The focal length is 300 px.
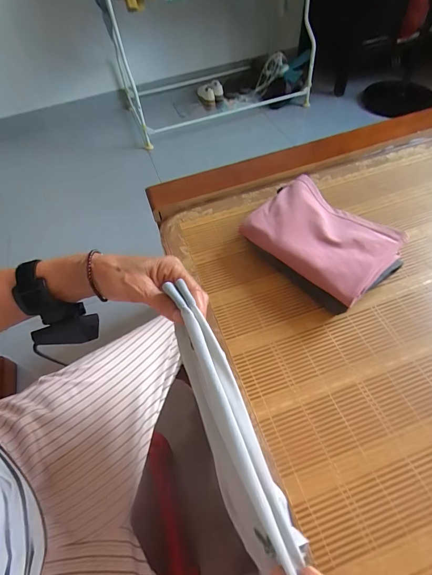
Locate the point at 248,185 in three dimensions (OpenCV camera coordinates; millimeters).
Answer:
(81, -251, 749)

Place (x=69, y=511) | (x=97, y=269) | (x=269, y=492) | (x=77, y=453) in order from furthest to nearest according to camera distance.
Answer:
(x=77, y=453) > (x=69, y=511) > (x=97, y=269) > (x=269, y=492)

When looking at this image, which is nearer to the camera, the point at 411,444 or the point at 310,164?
the point at 411,444

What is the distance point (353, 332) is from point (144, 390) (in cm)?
36.4

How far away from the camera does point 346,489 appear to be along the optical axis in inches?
15.92

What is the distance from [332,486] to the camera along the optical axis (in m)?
0.406

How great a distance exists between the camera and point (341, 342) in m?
0.523

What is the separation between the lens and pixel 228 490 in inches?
10.00

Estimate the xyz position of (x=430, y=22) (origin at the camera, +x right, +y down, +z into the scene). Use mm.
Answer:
(1162, -1441, 1652)

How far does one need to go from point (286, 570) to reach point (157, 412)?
1.027 feet

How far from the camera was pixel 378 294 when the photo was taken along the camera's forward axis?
0.563 metres

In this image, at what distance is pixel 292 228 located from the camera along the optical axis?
0.563 meters

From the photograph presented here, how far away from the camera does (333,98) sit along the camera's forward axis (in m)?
1.932

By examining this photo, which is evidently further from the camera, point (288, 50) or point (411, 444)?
point (288, 50)

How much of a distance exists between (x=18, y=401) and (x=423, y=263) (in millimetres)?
719

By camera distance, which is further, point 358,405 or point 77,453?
point 358,405

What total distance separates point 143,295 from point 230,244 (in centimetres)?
40.1

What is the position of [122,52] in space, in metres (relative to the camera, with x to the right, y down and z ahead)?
(-0.449, -1.126, 1.458)

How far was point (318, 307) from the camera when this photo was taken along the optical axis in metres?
0.562

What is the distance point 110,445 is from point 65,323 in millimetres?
186

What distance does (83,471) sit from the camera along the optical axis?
0.375 metres

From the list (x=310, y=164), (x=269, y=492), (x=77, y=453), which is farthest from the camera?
(x=310, y=164)

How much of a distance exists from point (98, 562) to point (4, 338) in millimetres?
904
